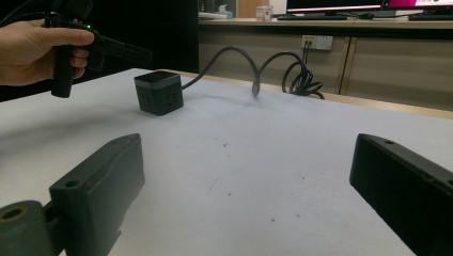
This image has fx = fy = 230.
<question>Using top-left origin pixel coordinates, which of the cube at [158, 93] or the wall outlet has the minimum vertical coordinate?</question>
<answer>the wall outlet</answer>
<question>If you crop this photo from the bottom edge upward, is the cube at [158, 93] the last of the two to be cut away, compared with the wall outlet?</question>
<answer>no</answer>
<question>Which way would a fan aimed from the cube at [158, 93] at the wall outlet push the air, right or left as seen by the camera?</question>
<answer>right</answer>
<question>Held up as a printed transparency and seen from its reverse side, which side of the cube at [158, 93] would the wall outlet be on, left or right?</question>
<answer>left</answer>
